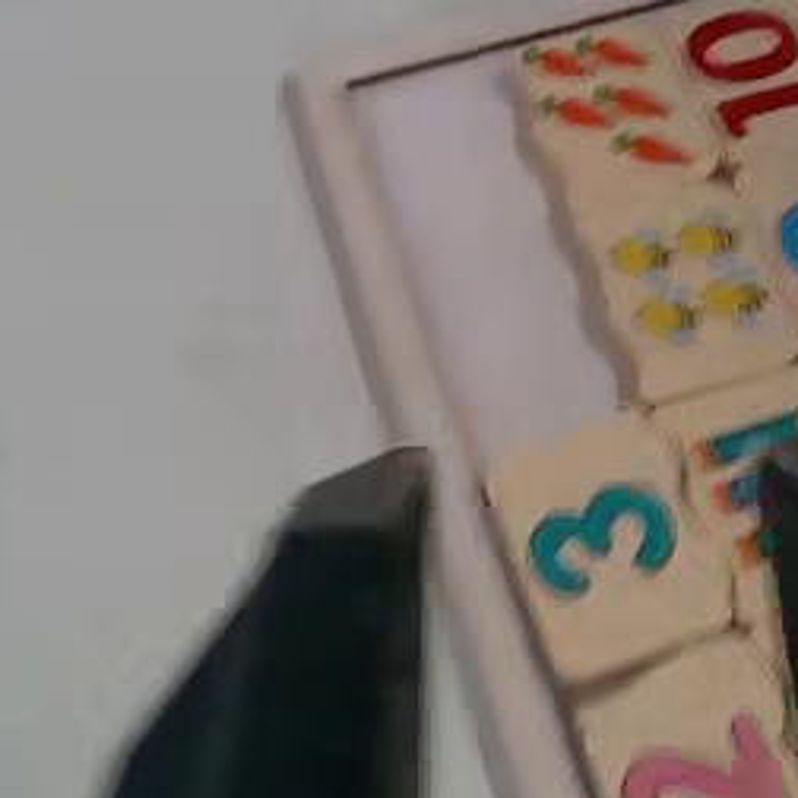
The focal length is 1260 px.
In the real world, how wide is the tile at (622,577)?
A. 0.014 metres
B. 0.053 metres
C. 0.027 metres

C

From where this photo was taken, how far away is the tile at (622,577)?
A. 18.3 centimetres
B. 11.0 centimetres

A

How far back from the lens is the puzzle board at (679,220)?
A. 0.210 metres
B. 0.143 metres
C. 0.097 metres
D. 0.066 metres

A

